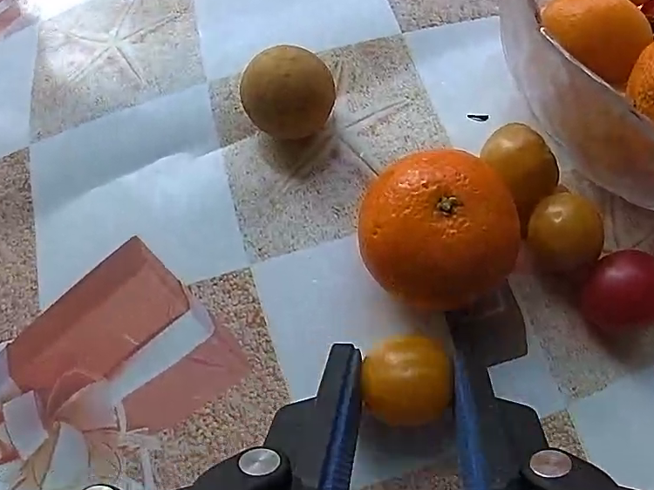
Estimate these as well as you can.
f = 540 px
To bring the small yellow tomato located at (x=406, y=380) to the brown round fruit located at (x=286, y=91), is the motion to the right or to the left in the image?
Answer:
Left
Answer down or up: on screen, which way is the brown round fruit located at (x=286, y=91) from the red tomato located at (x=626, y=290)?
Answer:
Up
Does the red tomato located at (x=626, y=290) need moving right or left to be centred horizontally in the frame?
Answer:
Left
